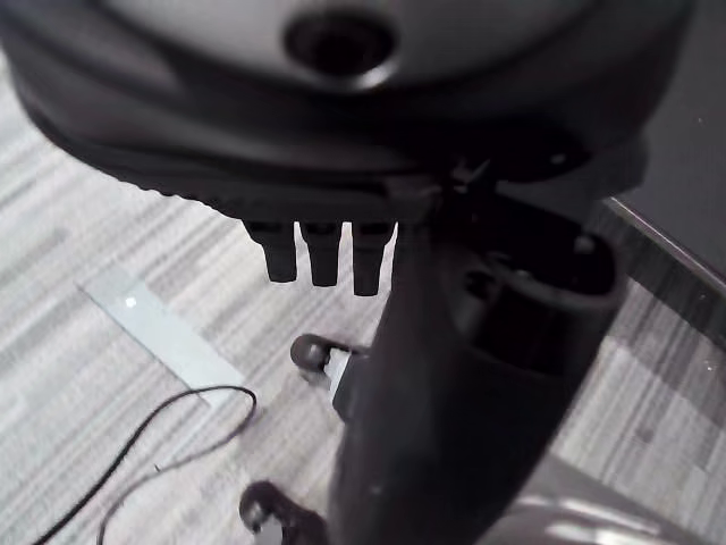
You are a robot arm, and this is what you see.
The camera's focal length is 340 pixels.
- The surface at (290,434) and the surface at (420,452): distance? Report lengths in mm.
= 579
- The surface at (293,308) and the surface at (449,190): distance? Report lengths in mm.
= 604
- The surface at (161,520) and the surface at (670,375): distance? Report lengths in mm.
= 945
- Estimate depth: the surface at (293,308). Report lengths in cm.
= 63.5
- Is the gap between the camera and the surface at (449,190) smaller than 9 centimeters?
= Yes.
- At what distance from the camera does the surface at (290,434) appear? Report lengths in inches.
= 22.8
